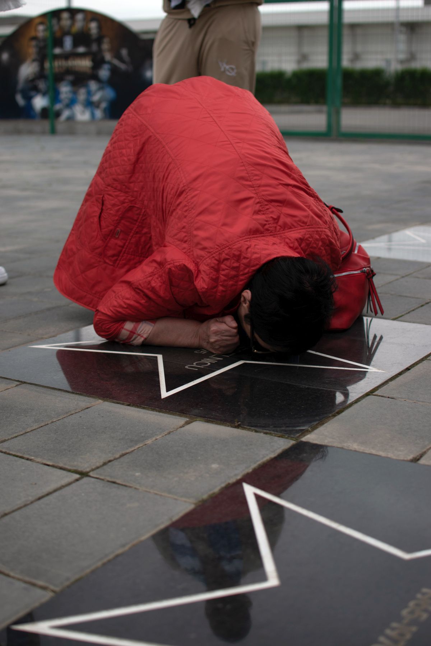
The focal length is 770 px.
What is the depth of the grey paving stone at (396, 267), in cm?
522.3
